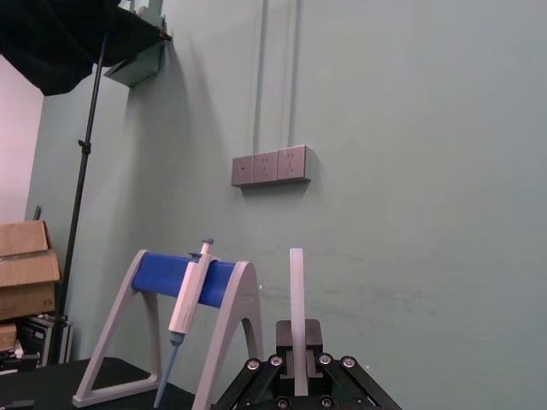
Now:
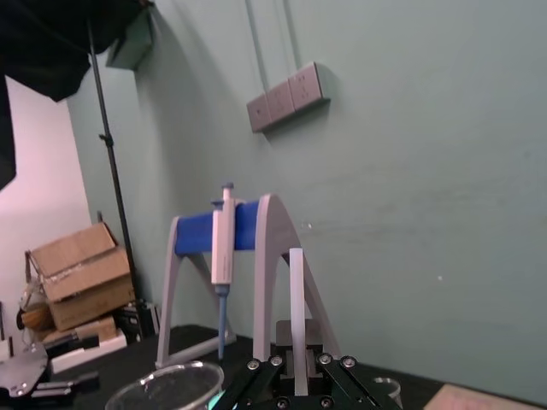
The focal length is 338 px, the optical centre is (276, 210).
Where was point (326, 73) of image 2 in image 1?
[313, 158]
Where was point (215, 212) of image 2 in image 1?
[191, 263]
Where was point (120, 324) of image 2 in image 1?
[20, 335]
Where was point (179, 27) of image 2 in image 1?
[189, 68]
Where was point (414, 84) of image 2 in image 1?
[384, 193]
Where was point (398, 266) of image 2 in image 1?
[333, 347]
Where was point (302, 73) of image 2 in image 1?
[292, 150]
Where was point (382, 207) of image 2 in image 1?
[332, 288]
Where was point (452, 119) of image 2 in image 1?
[408, 231]
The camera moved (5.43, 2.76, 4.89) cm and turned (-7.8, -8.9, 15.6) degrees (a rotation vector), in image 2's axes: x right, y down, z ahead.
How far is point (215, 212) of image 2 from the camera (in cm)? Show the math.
Match in image 1: (191, 263)
Lens distortion: small
Without the rotation = (191, 263) rotated by (7.8, 8.9, -15.6) degrees = (256, 229)
Shift in x = 256 - 215 = 41 px
Pixels from centre = 256 - 276 = -20 px
Depth = (focal length * move right - pixels from centre * move ahead) / shift = (338 * 5.43 - (-20) * 4.89) / 41 = (1835.34 - (-97.8)) / 41 = 1933.14 / 41 = 47.1 cm
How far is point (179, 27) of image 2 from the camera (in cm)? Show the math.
Match in image 1: (189, 68)
Lens distortion: small
Without the rotation = (189, 68) rotated by (7.8, 8.9, -15.6) degrees = (197, 40)
Shift in x = 197 - 179 = 18 px
Pixels from centre = 197 - 276 = -79 px
Depth = (focal length * move right - pixels from centre * move ahead) / shift = (338 * 5.43 - (-79) * 4.89) / 18 = (1835.34 - (-386.31)) / 18 = 2221.65 / 18 = 123.4 cm
